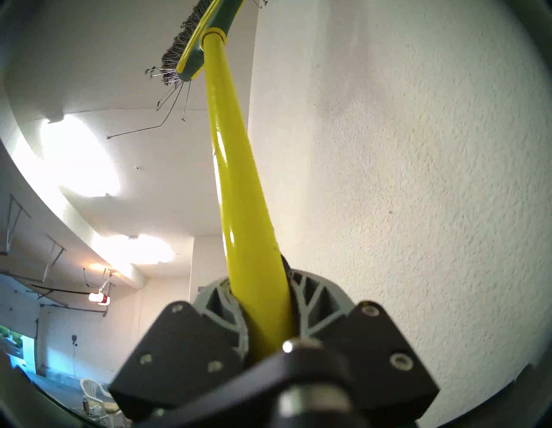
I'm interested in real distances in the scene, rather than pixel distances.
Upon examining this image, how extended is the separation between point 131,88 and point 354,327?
2.365 m

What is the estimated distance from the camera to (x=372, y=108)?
0.797 feet

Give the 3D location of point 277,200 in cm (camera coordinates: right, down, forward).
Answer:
(1.8, -3.5, 78.4)

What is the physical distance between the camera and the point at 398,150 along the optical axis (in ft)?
0.677

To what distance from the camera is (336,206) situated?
0.343 meters

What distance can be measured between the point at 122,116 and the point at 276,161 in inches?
78.86

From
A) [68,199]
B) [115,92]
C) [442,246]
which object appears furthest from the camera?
[68,199]

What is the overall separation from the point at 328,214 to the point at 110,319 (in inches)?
250.72

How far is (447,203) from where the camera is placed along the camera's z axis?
0.502 feet

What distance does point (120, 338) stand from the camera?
13.844 feet

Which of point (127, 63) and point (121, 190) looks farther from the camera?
point (121, 190)

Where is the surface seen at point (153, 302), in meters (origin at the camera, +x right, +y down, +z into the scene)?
(-3.027, 2.358, 4.961)

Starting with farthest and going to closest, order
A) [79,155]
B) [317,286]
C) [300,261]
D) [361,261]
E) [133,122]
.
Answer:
[79,155], [133,122], [300,261], [361,261], [317,286]

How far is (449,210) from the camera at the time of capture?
151 millimetres

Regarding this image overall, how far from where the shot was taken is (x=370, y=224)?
255mm

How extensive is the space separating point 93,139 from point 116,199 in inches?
43.69

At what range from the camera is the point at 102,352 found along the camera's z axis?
387.4cm

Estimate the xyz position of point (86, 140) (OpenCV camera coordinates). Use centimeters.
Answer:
(-208.0, -77.7, 199.9)

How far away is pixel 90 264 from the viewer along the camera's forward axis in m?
3.774

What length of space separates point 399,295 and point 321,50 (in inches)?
17.29

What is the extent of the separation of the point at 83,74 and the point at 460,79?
98.55 inches

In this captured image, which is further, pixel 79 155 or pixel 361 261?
pixel 79 155

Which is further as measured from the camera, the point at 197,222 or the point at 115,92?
the point at 197,222
